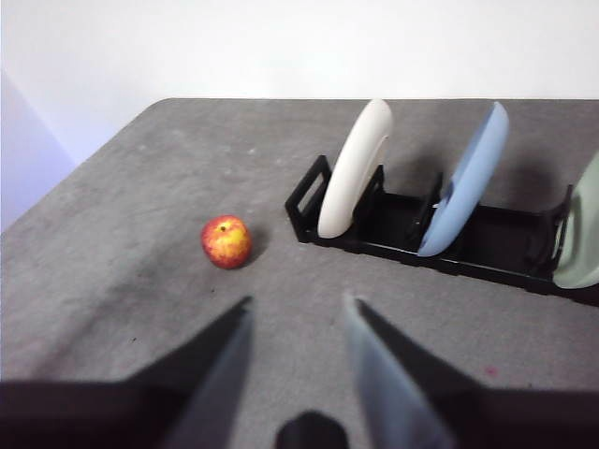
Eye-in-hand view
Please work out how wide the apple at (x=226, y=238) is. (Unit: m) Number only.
0.067

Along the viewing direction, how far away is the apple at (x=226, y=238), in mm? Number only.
592

